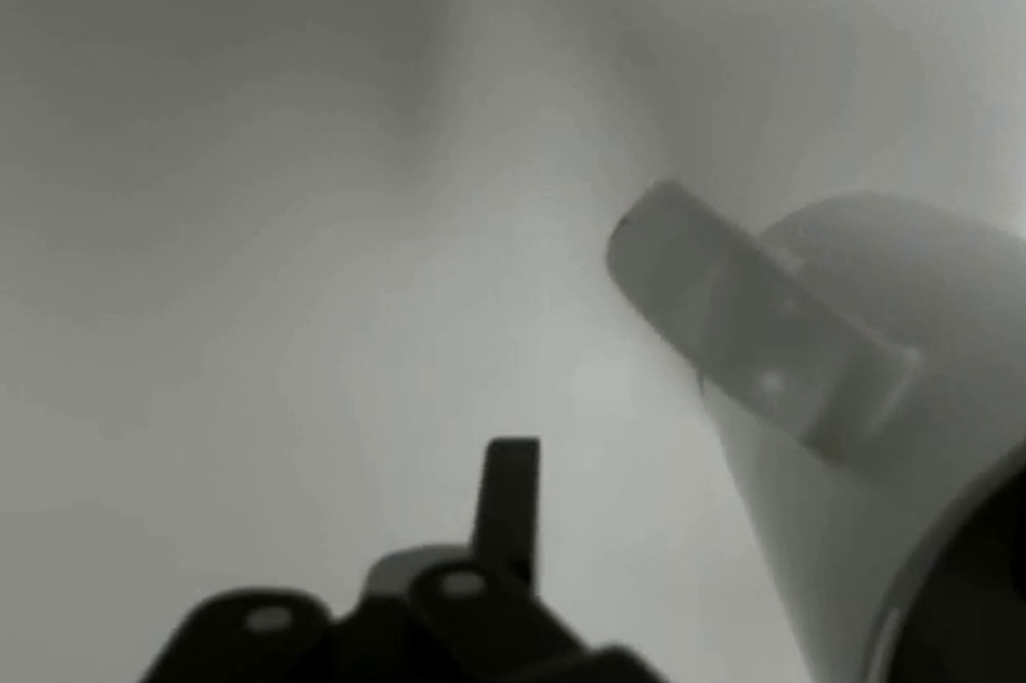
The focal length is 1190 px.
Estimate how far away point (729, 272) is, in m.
0.150
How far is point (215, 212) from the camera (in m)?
0.231
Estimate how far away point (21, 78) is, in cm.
21.9
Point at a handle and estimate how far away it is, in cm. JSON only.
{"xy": [765, 340], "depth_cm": 14.6}
